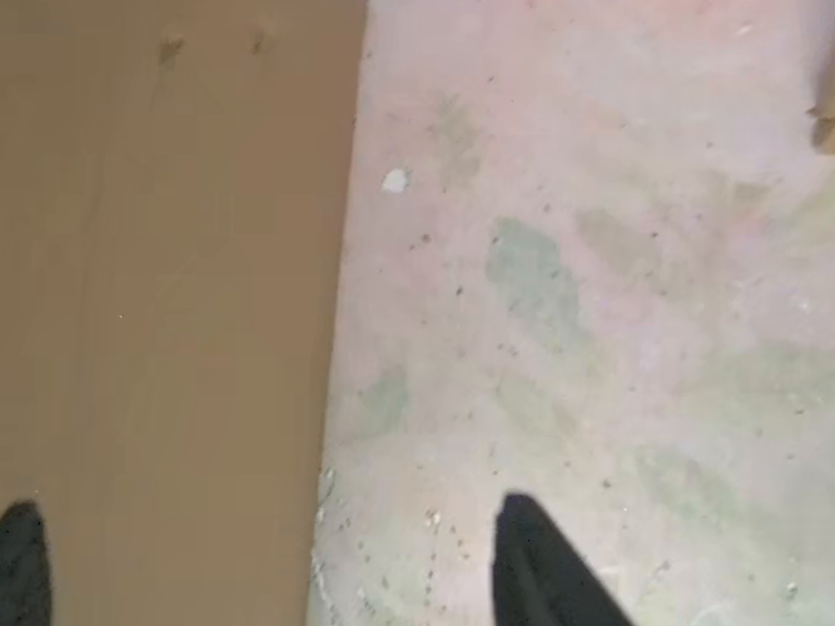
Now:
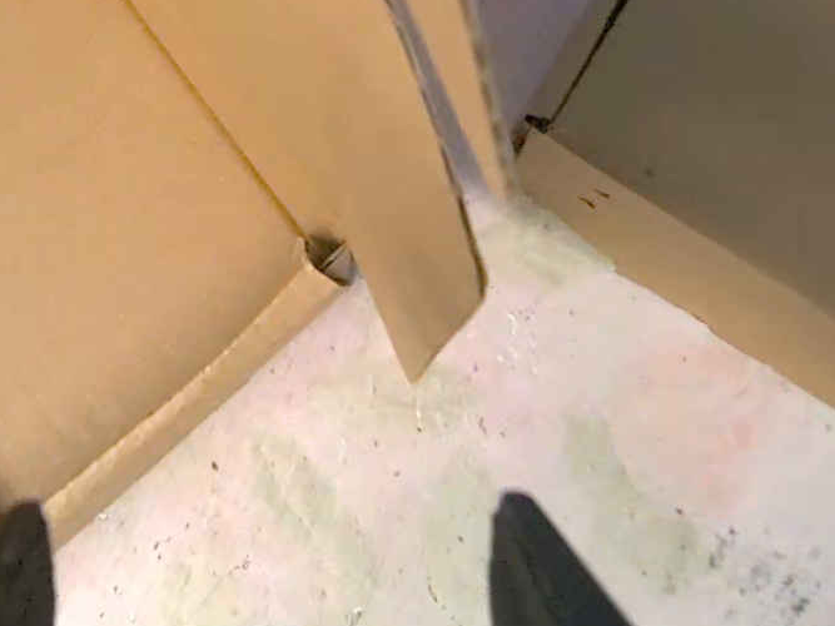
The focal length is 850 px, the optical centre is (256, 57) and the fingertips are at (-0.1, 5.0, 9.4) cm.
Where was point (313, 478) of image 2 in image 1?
[706, 478]
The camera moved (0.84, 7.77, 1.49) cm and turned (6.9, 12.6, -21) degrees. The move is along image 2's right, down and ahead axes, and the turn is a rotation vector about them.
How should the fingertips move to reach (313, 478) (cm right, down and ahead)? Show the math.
Match in image 1: (706, 478)
Lens distortion: small
With the camera's turn undone = (706, 478) rotated by (-6.9, -12.6, 21) degrees = (323, 682)
Parallax in y = 682 - 478 = 204 px
Pixels from centre = 682 - 57 = 625 px
Depth = (focal length * move down - pixels from centre * move ahead) / parallax = (850 * 7.77 - 625 * 1.49) / 204 = (6604.5 - 931.25) / 204 = 5673.25 / 204 = 27.8 cm
Right of the camera ≈ 1.8 cm
Down from the camera ≈ 12.8 cm
From the fingertips = (right, down, depth) - fingertips = (1.8, 12.8, 27.8) - (-0.1, 5.0, 9.4) = (1.9, 7.8, 18.4) cm
Between the fingers? no
